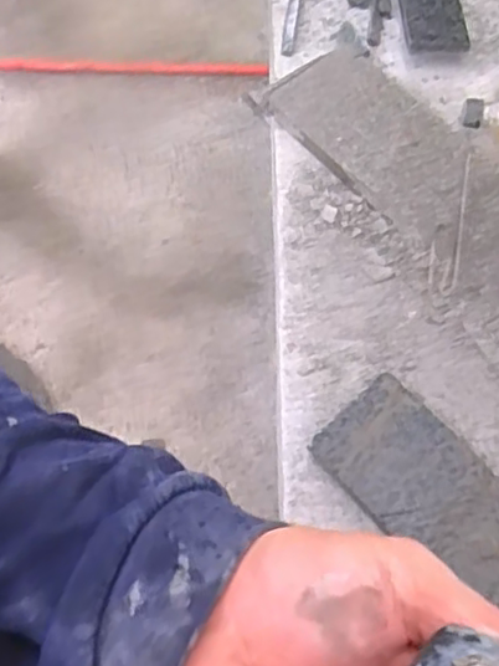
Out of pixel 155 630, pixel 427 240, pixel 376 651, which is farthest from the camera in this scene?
pixel 427 240

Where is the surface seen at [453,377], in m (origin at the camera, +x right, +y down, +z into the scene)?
(0.177, 0.037, 0.654)

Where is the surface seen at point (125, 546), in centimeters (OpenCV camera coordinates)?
(-3.9, 6.7, 25.6)

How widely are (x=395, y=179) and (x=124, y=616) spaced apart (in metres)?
0.553

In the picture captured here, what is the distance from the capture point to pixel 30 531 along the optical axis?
0.274 meters

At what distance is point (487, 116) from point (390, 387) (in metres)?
0.305

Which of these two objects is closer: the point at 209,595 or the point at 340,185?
the point at 209,595

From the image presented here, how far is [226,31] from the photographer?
67.68 inches

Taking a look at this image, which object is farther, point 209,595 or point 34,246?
point 34,246

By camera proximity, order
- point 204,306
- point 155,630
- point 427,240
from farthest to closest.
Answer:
point 204,306
point 427,240
point 155,630

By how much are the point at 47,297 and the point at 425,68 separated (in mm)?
990

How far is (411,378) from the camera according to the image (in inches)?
25.75

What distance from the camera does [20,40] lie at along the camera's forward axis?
73.07 inches

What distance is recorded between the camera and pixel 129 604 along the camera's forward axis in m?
0.251

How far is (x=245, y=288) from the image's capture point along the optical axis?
1510 mm

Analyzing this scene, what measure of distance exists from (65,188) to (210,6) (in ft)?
1.895

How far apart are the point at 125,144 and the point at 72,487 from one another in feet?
4.760

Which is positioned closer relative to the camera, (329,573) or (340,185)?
(329,573)

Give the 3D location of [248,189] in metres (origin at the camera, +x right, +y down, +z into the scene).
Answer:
(-0.001, -0.306, 1.590)

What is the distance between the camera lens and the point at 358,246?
70.2cm

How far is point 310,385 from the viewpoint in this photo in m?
0.655

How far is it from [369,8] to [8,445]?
70.8 centimetres

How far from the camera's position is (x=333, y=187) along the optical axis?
0.728 metres
